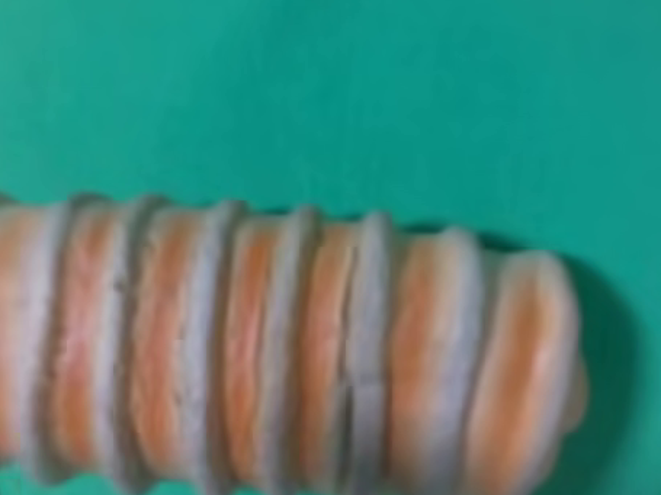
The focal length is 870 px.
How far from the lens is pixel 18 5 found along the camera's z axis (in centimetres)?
22.8

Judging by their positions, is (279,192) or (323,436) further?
(279,192)

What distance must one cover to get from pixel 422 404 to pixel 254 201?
0.232 feet

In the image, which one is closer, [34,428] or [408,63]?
[34,428]

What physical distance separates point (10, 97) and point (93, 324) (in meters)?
0.086

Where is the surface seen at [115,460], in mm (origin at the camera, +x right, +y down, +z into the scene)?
(-45, 45, 184)

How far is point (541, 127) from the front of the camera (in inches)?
7.79

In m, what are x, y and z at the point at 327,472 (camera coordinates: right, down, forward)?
(-0.001, 0.046, 0.182)

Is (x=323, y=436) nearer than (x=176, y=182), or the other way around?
(x=323, y=436)

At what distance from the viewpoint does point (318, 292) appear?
0.586 ft

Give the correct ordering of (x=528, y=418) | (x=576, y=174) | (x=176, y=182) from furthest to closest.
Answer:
(x=176, y=182)
(x=576, y=174)
(x=528, y=418)

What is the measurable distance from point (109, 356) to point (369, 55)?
0.298 ft

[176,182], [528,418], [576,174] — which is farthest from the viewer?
[176,182]

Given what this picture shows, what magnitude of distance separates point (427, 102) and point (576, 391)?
7.2cm

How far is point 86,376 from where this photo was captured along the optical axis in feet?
0.590

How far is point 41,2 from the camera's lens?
8.91 inches

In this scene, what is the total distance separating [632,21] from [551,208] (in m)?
0.043

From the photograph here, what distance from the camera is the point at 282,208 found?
0.703 feet

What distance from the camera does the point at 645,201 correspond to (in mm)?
194

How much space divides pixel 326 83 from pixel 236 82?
23 mm

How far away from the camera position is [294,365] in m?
0.176

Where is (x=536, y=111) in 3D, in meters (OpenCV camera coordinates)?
(0.046, -0.031, 0.198)

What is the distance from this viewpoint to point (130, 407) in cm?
18.1
